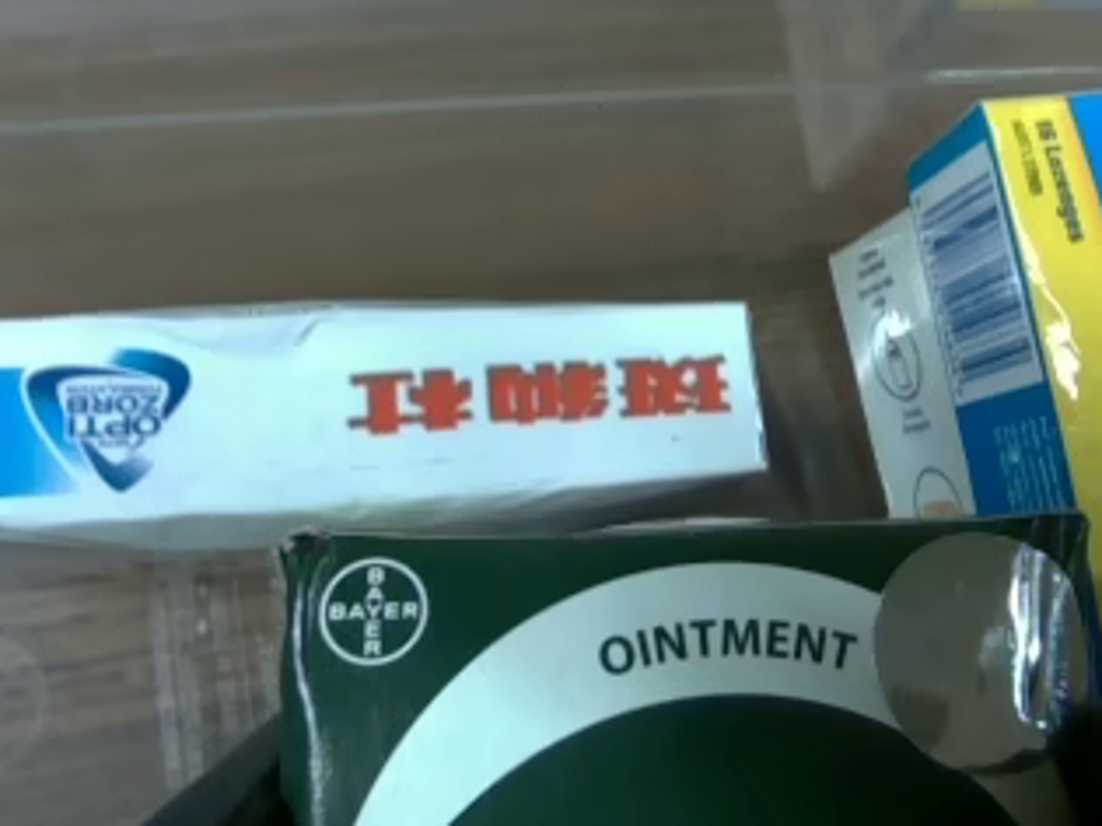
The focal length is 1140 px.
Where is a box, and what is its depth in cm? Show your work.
Position in the image: (180, 428)
Endpoints: (203, 312), (212, 546)
Span in the image = sqrt((212 - 203)^2 + (546 - 312)^2) = 234 px
Physical span ≈ 2.7 cm
Distance = focal length * physical span / span in the image = 1140 * 2.7 / 234 = 13.2 cm
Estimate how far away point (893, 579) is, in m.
0.082
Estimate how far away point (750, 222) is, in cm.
21.2
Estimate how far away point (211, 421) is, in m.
0.127
